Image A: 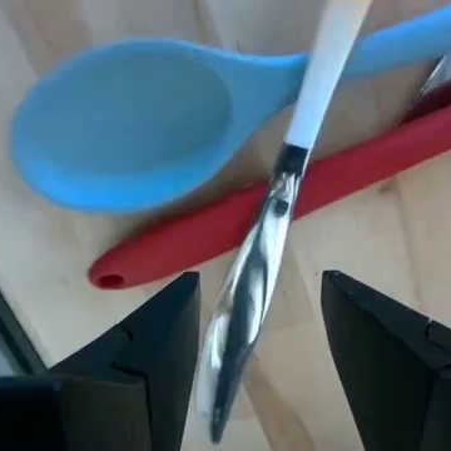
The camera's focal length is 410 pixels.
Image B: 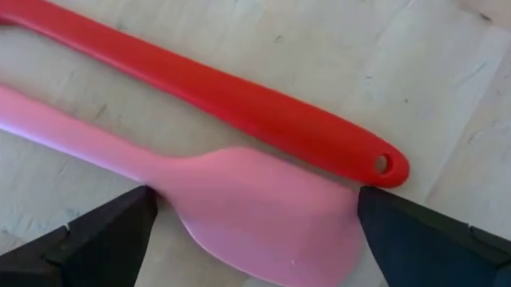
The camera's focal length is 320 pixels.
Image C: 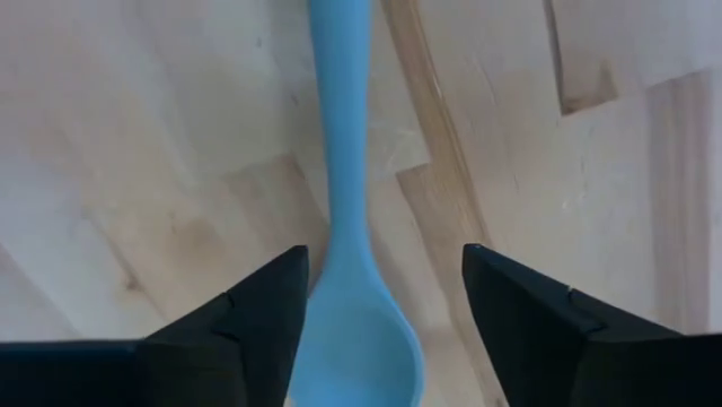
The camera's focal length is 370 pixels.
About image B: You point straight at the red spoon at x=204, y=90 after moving 1.6 cm to the left and 3.9 cm up.
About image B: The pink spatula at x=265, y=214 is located 1.9 cm from the end effector's fingertips.
